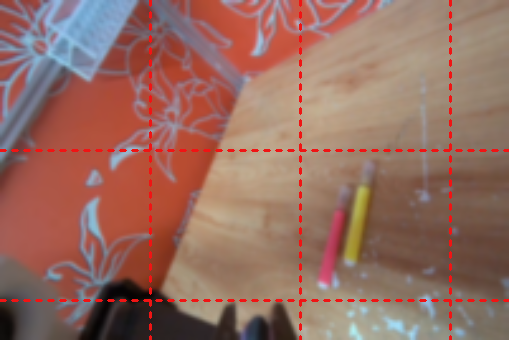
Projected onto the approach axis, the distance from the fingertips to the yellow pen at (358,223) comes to 17.4cm.
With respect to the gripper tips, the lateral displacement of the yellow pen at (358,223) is 13.6cm to the right.
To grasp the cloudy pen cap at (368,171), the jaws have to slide right.
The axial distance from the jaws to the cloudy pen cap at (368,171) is 21.9cm.
